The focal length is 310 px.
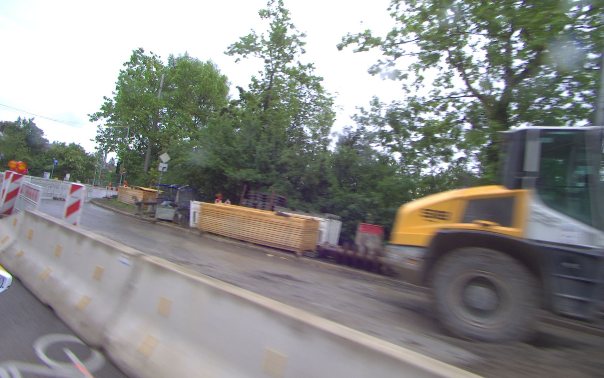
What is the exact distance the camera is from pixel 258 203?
39.1 ft

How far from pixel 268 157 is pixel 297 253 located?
190 inches

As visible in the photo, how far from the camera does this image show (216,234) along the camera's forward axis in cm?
1179

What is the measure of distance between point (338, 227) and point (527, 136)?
7.19 m

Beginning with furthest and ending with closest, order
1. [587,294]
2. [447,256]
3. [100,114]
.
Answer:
[100,114]
[447,256]
[587,294]

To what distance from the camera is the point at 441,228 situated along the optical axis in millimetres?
4881

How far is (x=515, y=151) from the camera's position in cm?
539

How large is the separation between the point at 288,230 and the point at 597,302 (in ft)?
23.7

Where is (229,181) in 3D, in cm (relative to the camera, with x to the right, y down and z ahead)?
(-325, -66, 1368)

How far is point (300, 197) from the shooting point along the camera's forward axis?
13.2 m

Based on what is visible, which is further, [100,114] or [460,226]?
[100,114]

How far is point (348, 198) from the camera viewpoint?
13197 mm

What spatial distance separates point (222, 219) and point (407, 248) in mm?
7665

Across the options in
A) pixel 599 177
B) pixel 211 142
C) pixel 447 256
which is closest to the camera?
pixel 599 177

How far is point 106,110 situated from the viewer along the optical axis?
27848mm

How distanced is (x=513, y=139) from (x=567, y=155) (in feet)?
3.30

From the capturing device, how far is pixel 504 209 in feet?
15.4

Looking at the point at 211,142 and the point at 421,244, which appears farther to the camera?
the point at 211,142

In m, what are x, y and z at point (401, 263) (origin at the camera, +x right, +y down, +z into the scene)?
(1.55, 0.99, 4.87)

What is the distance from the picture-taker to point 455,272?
4.32 meters

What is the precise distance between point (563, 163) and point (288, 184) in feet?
30.5

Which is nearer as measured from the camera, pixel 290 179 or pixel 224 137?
pixel 224 137

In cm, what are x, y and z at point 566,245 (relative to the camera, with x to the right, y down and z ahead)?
(345, 61, 407)
